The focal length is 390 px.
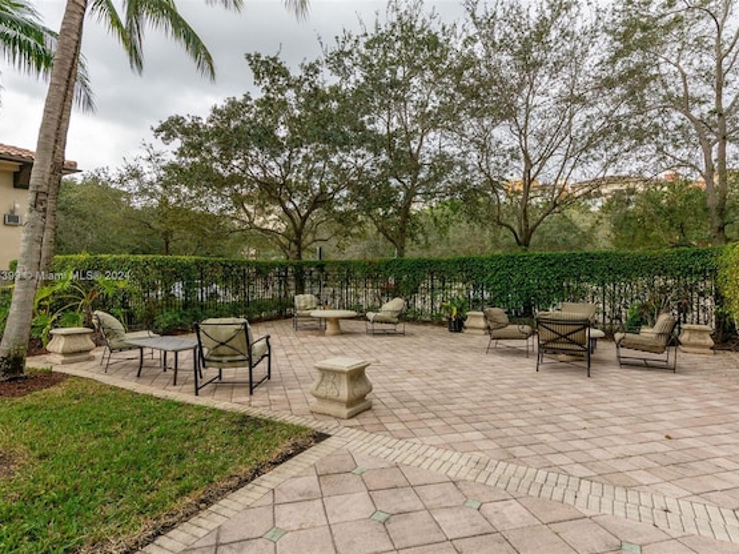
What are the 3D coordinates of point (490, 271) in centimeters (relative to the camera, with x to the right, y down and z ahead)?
(319, -16, 1008)

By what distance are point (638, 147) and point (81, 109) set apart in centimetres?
1465

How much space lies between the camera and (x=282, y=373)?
5.97m

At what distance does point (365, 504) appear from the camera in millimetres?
2525

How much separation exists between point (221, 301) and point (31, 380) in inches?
217

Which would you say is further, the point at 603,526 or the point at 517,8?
the point at 517,8

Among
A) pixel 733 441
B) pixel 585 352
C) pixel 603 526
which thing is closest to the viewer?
pixel 603 526

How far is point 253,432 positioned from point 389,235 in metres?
11.4

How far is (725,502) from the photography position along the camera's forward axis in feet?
8.02

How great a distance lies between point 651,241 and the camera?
15953mm

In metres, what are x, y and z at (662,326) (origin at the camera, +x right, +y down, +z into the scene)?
(4.59, 0.78, 5.88)

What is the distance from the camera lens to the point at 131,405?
174 inches

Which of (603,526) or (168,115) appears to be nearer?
(603,526)

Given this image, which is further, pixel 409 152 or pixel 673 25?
pixel 409 152

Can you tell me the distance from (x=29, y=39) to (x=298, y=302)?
818 cm

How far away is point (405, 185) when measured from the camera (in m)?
13.2

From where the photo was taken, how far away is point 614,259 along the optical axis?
8.54 m

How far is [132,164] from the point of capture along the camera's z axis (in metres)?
18.5

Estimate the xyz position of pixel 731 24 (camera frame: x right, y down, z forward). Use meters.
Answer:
(9.06, -6.31, 9.33)

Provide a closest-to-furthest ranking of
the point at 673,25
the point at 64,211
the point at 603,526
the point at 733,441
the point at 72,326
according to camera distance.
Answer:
the point at 603,526 → the point at 733,441 → the point at 72,326 → the point at 673,25 → the point at 64,211

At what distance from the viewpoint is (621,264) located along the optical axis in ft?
27.7

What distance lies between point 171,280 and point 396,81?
881 centimetres

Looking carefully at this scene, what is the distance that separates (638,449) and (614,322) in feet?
21.2
